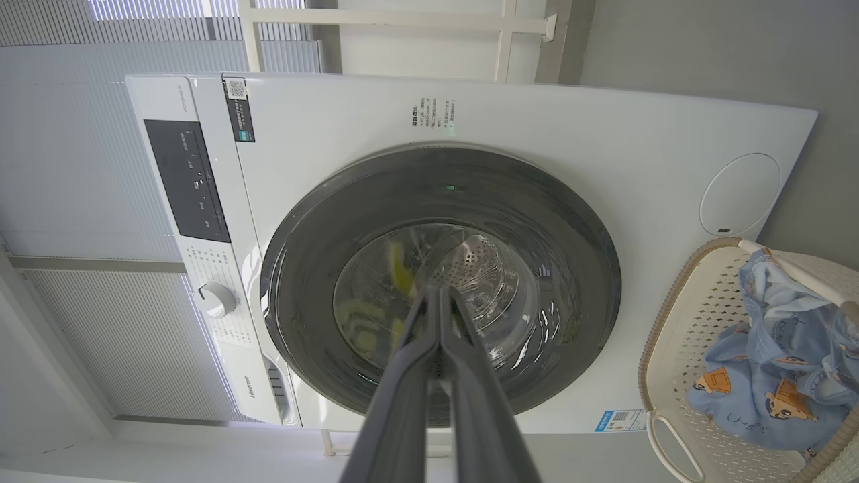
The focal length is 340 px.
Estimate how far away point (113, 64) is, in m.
1.222
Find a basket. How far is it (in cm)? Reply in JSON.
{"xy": [698, 315], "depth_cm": 43.8}
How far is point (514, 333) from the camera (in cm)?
49.9
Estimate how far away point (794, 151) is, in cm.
37.6
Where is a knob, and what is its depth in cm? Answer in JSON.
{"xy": [217, 300], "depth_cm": 44.4}
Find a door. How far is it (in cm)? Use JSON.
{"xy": [437, 181], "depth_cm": 33.4}
